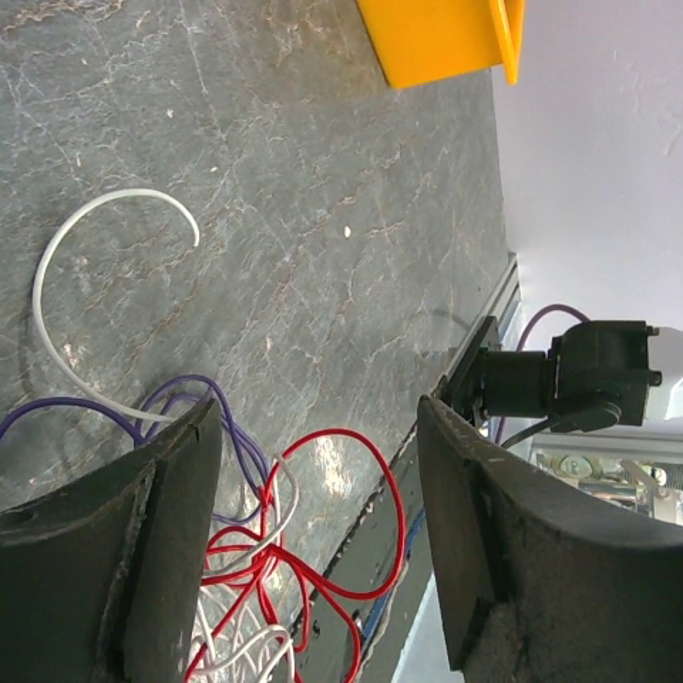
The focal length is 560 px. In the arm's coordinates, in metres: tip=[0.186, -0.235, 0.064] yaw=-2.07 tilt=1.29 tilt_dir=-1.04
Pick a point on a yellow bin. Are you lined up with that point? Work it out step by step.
Yellow bin: pixel (426, 41)
Spot straight below the gripper: (155, 414)
Error right in the picture ≈ 0.161 m
Error up in the picture ≈ 0.210 m
Picture right, in the arm's axes = (cos(yaw), sin(yaw)) = (cos(-2.07), sin(-2.07)) = (-0.479, -0.878)
Picture up, in the arm's axes = (-sin(yaw), cos(yaw)) = (0.878, -0.479)
Move = error right × picture right + error up × picture up = 0.161 × (-0.479, -0.878) + 0.210 × (0.878, -0.479) = (0.107, -0.242) m
New position = tip + move = (0.186, -0.235) + (0.107, -0.242) = (0.293, -0.477) m
Distance to move = √(0.107² + (-0.242)²) = 0.265 m
Lined up (within 0.02 m)? 0.265 ≥ 0.02, so no
